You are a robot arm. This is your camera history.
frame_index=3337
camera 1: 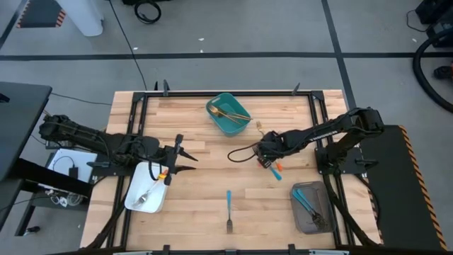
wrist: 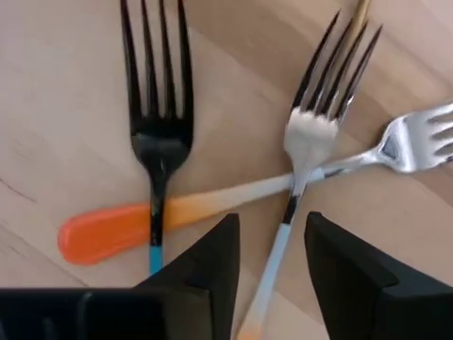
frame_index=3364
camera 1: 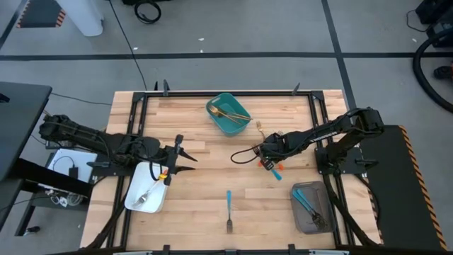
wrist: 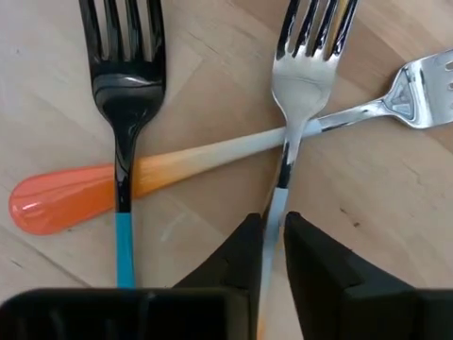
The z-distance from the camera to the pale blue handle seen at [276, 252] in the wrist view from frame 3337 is 13.1 centimeters.
